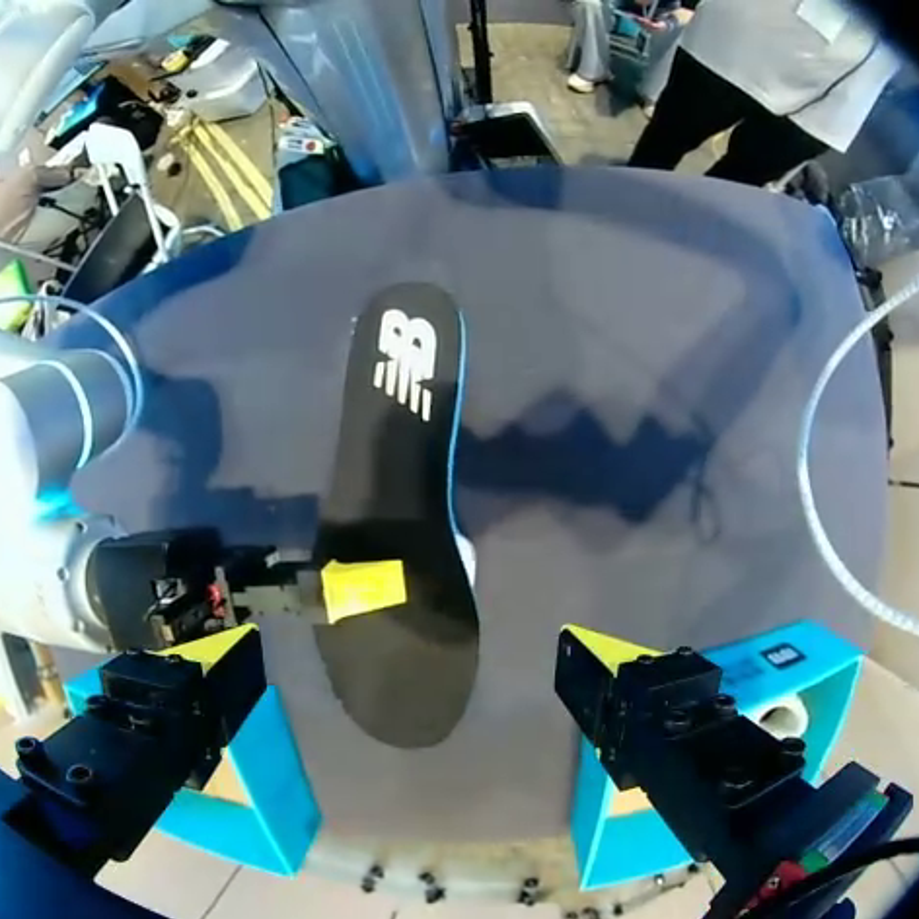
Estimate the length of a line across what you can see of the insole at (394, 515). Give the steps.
Physical size ≈ 6.5 cm
Edges: (322, 515), (450, 515)
Size in pixels = 450 − 322 = 128 px
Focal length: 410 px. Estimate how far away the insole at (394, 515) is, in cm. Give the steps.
Distance = focal length × physical size / size in pixels = 410 × 6.5 / 128 = 20.8 cm
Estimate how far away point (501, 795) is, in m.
0.447
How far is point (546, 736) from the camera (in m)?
0.435
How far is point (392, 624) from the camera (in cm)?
20.1
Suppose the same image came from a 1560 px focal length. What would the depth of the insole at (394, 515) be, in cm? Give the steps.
Distance = focal length × physical size / size in pixels = 1560 × 6.5 / 128 = 79.2 cm
